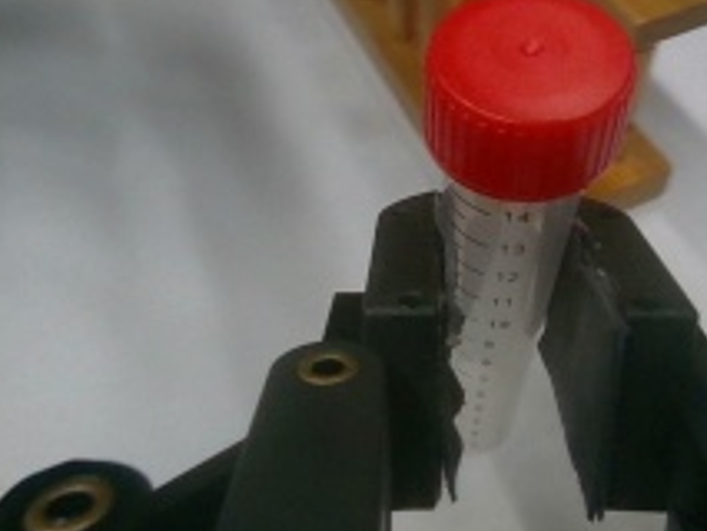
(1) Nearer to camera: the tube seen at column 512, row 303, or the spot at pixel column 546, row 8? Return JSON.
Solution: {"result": "spot at pixel column 546, row 8"}
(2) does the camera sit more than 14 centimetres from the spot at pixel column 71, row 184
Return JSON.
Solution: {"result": true}
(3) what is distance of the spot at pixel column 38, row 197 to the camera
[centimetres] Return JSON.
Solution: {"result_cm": 27.1}
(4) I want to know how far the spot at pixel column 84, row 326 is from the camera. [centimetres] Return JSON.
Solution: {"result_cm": 23.8}
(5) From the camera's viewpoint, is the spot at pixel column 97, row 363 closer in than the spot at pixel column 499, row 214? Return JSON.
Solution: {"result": false}
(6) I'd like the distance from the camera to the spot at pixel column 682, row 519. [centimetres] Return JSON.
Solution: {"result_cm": 7.4}
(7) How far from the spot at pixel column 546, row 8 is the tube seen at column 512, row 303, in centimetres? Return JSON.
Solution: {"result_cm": 3.6}
